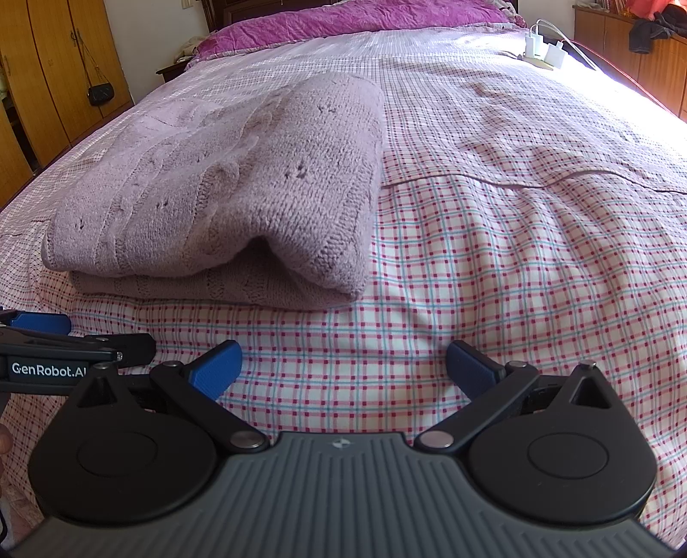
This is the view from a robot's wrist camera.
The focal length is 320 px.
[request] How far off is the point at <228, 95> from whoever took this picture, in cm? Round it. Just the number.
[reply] 50
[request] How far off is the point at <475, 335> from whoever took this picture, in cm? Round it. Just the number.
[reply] 14
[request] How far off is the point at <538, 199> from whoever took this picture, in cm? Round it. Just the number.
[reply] 17
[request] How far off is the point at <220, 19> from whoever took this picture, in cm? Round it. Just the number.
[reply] 158
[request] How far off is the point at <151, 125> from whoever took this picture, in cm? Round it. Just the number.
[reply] 23
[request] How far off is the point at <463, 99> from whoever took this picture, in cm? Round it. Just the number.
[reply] 33
